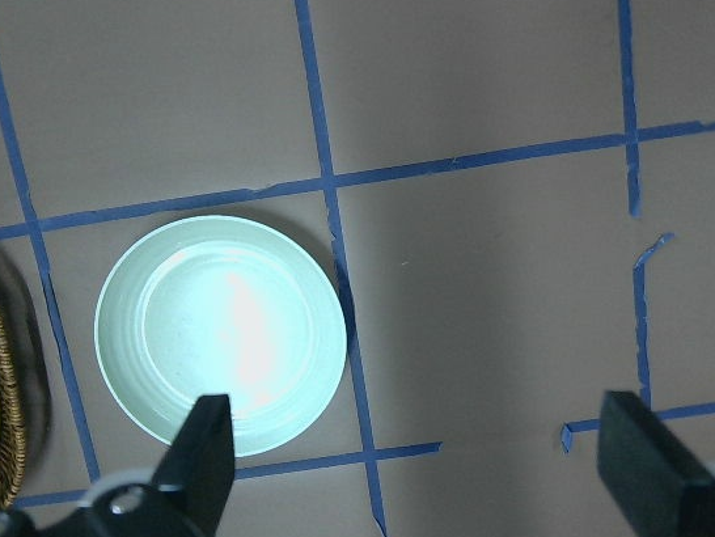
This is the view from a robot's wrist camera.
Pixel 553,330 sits 50.4 centimetres from the camera.
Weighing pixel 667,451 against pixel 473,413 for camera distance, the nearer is pixel 667,451.
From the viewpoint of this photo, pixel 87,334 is 50.9 centimetres away.
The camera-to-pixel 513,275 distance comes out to 49.4 centimetres.
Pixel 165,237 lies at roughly 47.3 centimetres from the camera.
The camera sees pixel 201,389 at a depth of 51.1 centimetres.
